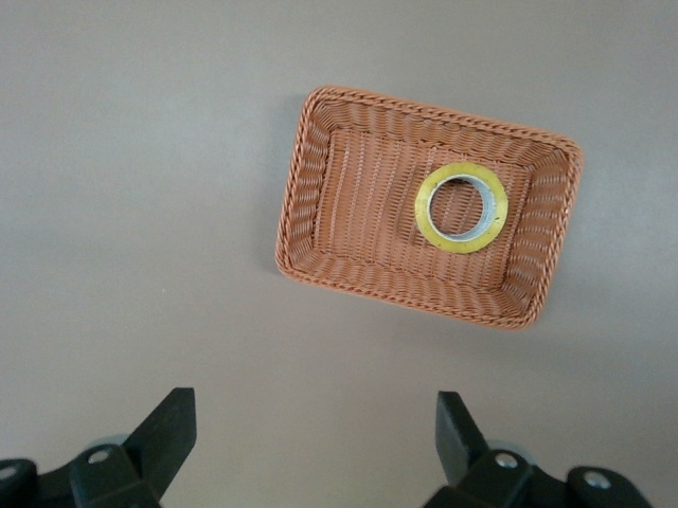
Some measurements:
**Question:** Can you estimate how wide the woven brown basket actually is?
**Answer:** Best guess: 343 mm.

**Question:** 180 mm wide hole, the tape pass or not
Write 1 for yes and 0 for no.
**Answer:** 1

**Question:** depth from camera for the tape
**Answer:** Maybe 523 mm.

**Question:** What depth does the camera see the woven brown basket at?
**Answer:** The depth is 555 mm.

